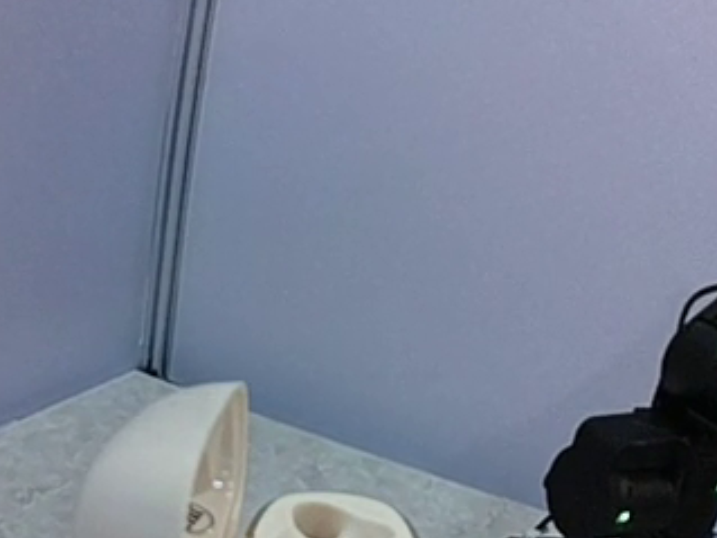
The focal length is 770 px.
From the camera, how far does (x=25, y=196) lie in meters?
0.739

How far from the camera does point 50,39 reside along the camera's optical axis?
717 millimetres

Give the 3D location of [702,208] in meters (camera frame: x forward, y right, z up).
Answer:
(0.744, 0.358, 0.068)

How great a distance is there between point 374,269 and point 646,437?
52.2cm

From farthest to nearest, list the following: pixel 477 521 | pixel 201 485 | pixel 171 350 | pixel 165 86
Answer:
pixel 171 350 > pixel 165 86 > pixel 477 521 > pixel 201 485

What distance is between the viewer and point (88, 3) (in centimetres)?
75.2

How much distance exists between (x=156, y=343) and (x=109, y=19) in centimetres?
44.6

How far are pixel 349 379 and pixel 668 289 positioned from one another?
1.287 ft

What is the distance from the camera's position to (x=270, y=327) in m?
0.961

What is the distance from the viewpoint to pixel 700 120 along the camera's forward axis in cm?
73.2

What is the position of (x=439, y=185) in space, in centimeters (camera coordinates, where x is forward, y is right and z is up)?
(85.1, 9.0, 9.3)

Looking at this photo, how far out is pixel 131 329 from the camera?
97.2 centimetres

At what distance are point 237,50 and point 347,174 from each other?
215mm

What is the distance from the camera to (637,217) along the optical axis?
772 mm

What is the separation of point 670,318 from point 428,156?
31.9cm

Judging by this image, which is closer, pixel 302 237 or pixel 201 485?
pixel 201 485

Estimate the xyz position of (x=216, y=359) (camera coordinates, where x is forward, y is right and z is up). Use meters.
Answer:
(0.998, -0.188, -0.119)

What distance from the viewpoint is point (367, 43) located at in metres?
0.859

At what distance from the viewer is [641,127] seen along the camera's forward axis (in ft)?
2.488

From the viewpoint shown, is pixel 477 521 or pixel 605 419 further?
pixel 477 521

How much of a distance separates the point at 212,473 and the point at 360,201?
2.656 ft

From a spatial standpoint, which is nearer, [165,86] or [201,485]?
[201,485]

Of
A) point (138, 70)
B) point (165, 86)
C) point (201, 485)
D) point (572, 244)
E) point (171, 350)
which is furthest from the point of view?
point (171, 350)
